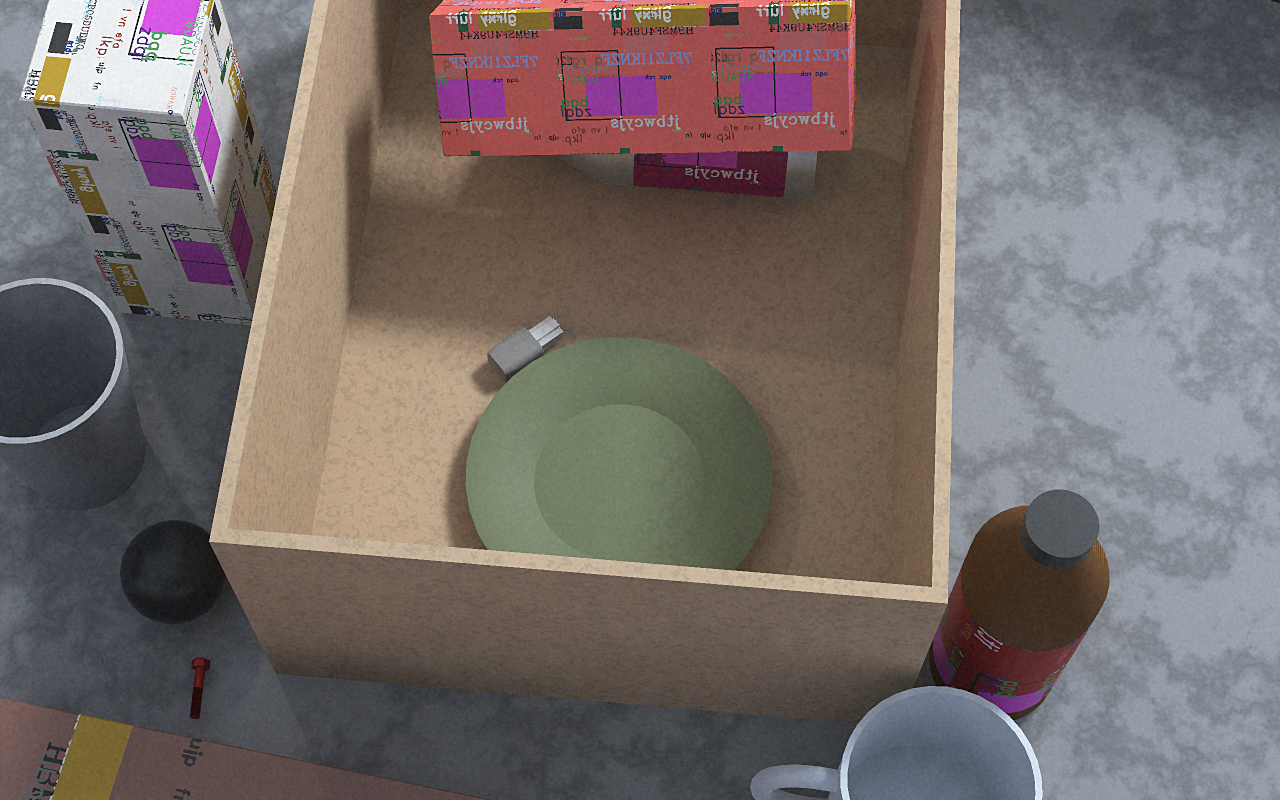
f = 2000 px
depth of the ball @ (x=172, y=572)
Roughly is fine. Tell me briefly.
Answer:
The ball @ (x=172, y=572) appears at a camera distance of 94 cm.
Which is the more faraway one, the surface at (x=253, y=36) or the bolt @ (x=198, y=685)? Answer in a sentence.
Answer:
Between the surface at (x=253, y=36) and the bolt @ (x=198, y=685), the object deeper in the scene is the surface at (x=253, y=36).
From the box @ (x=155, y=152), how far is the bolt @ (x=198, y=685)? Roughly is fine. Answer in a sentence.
Answer:
A straight line from the box @ (x=155, y=152) to the bolt @ (x=198, y=685) would be 25 cm long.
Camera-to-box @ (x=155, y=152) range? Roughly is fine. Tell me briefly.
Answer:
The depth of the box @ (x=155, y=152) is 90 cm.
